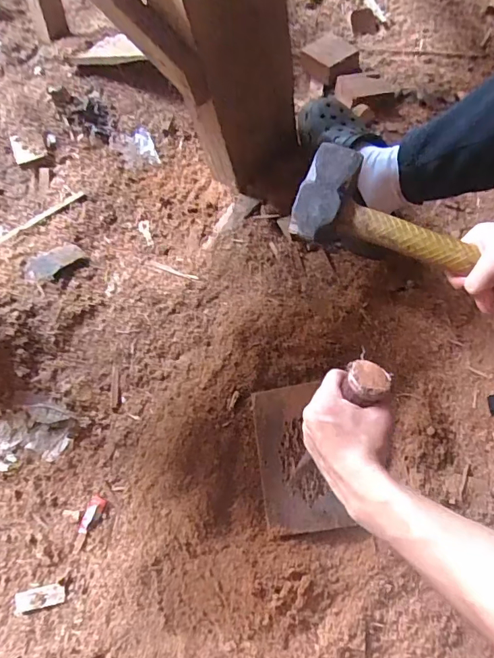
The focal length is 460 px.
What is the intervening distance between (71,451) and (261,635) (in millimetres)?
344

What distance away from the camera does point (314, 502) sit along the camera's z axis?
560 millimetres

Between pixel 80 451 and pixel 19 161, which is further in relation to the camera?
pixel 19 161

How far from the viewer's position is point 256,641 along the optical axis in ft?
1.78

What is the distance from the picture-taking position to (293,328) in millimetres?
657

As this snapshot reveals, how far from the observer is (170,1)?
19.12 inches

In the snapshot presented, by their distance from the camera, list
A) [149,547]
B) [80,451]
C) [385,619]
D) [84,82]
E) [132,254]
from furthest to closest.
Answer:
[84,82] → [132,254] → [80,451] → [149,547] → [385,619]

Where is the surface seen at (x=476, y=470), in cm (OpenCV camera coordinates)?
(30.0, 18.6, 57.2)

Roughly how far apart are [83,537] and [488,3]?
3.903 feet

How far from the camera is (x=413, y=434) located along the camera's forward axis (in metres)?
0.58

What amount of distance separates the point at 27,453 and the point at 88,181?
481mm

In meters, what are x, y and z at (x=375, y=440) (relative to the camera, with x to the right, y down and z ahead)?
(0.113, 0.098, 0.390)

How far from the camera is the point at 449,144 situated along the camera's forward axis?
52.1cm

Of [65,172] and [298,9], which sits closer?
[65,172]

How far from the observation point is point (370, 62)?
904 mm

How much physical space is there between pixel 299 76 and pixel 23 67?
1.891 ft

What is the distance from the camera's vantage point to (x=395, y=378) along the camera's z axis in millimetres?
619

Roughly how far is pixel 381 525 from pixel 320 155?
1.052 ft

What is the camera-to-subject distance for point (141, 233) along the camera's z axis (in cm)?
80.5

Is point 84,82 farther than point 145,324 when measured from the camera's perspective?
Yes

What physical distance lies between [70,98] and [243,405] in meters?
0.73

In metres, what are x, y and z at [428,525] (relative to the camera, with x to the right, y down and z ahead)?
(0.136, 0.147, 0.328)

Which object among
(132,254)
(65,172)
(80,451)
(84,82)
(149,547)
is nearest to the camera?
(149,547)
